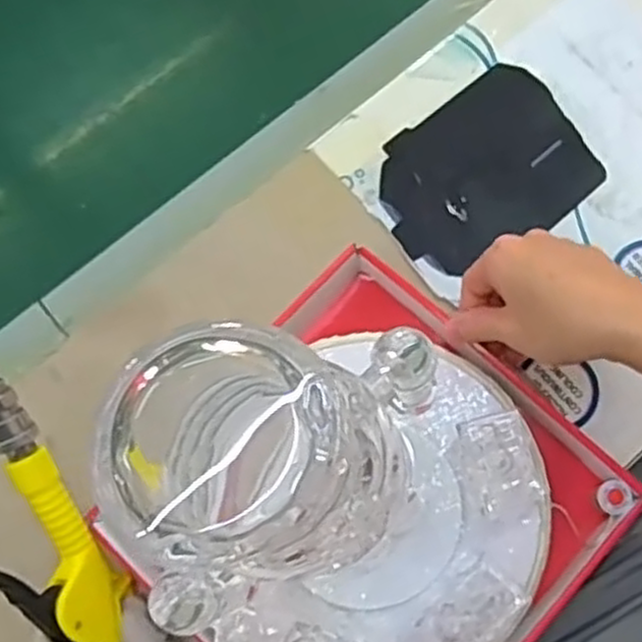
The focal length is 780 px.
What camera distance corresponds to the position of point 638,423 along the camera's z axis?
48.2 cm

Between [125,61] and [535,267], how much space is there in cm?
37.9

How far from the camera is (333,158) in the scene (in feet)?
1.841

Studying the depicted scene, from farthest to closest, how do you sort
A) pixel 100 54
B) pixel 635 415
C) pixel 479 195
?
1. pixel 100 54
2. pixel 479 195
3. pixel 635 415

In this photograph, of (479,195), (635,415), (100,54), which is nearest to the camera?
(635,415)

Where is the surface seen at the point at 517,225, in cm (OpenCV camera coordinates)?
(13.6, -6.5, 52.8)

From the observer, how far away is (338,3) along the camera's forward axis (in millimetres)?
626

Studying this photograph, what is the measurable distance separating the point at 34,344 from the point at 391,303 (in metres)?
0.235

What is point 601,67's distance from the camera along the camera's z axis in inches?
21.72

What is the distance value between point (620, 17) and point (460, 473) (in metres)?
0.360

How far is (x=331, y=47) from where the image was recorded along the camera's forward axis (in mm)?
633

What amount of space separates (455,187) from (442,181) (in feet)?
0.034

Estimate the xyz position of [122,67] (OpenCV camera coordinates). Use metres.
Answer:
(-0.145, -0.189, 0.627)

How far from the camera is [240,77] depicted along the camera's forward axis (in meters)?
0.630

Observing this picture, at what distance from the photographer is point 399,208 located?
21.46 inches

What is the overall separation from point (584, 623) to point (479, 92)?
0.369 meters

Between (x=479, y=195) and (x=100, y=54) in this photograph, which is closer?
(x=479, y=195)

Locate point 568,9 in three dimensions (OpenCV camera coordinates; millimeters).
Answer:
(183, -228, 566)

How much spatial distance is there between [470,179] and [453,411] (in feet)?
0.583

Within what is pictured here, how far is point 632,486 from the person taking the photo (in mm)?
438

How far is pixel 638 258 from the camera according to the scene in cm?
51.1
